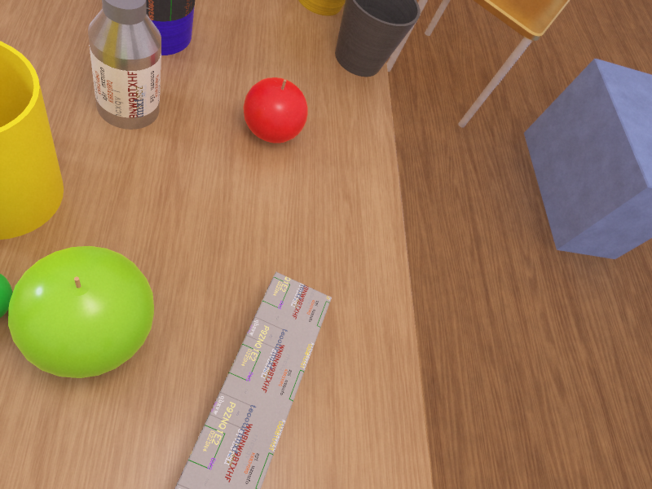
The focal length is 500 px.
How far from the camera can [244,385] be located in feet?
1.077

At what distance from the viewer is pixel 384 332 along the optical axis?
419 millimetres

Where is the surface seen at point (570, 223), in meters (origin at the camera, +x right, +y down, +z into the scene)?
(0.876, -0.074, 1.780)

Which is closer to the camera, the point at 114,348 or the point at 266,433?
the point at 114,348

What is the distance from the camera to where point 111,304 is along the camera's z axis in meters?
0.290

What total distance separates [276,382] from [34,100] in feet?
0.759

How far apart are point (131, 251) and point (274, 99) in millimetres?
177

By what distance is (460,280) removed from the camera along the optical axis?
5.349 feet

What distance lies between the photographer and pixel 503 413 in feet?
4.729

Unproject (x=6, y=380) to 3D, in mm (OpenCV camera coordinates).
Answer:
(-205, 87, 319)

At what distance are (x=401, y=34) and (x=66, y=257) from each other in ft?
1.290

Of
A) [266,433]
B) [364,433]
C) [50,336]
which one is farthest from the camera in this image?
[364,433]

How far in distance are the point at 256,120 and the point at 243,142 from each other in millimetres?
34

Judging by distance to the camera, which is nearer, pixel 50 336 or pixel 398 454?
pixel 50 336

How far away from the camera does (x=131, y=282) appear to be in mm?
305

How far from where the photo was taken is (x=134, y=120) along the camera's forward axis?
432 millimetres

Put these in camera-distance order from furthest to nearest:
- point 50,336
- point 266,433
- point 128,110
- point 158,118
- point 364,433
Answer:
point 158,118
point 128,110
point 364,433
point 266,433
point 50,336

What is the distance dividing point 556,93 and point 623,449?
158.6 cm

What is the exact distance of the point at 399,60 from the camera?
6.895ft

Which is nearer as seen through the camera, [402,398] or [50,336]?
[50,336]

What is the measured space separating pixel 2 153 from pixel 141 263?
12.3 cm

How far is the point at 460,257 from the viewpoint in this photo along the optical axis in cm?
167.8

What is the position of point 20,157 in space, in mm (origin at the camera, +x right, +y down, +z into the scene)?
(-189, -54, 308)
